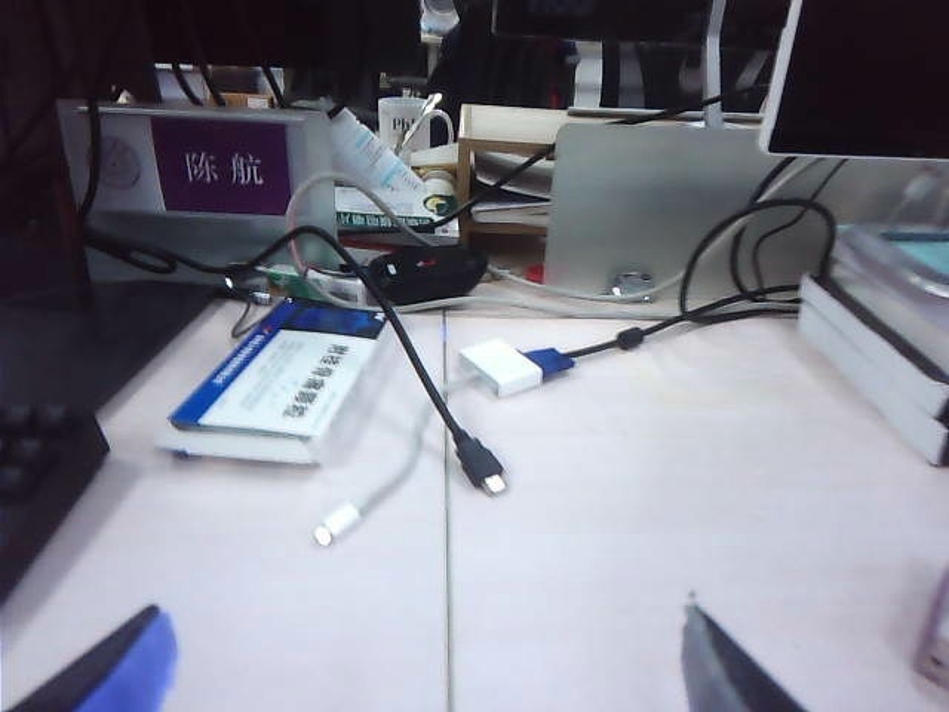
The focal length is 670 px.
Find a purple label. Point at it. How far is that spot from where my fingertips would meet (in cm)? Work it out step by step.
Where the fingertips would meet: at (421, 627), depth ≈ 9.5 cm
Purple label: at (218, 166), depth ≈ 57.4 cm
Forward = object depth - fingertip depth = 57.4 - 9.5 = 47.9 cm
Right of the fingertips ≈ -21.9 cm
Down from the fingertips ≈ -20.0 cm
Total distance = √(forward² + right² + down²) = √(47.9² + (-21.9)² + (-20.0)²) = 56.3 cm
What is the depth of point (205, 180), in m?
0.579
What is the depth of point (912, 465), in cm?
44.0
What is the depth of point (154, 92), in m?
0.633
